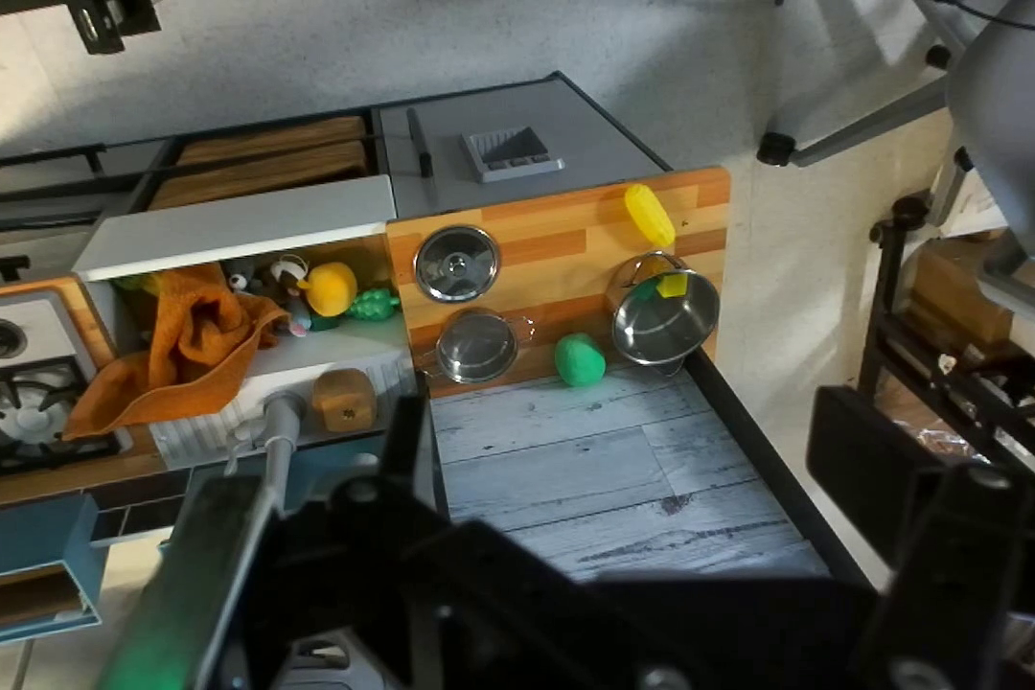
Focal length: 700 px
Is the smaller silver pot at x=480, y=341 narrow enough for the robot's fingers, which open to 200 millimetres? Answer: Yes.
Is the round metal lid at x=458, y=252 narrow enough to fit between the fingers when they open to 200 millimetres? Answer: Yes.
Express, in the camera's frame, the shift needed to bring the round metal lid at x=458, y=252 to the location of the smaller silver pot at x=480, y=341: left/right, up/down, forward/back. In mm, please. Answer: 22 right / 98 down / 53 forward
